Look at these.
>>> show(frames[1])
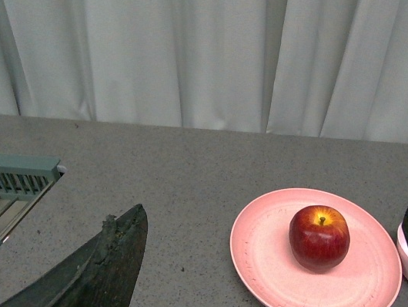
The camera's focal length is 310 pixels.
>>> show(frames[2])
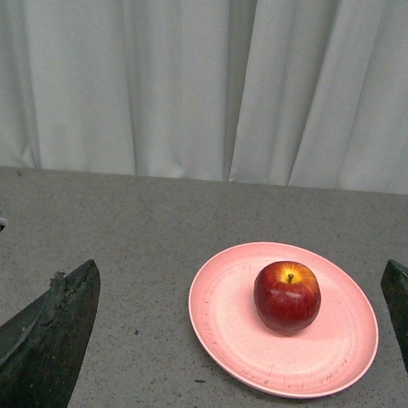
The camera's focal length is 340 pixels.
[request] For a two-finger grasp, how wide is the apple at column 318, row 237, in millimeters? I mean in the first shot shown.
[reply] 74
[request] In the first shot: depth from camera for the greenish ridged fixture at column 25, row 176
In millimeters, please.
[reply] 581
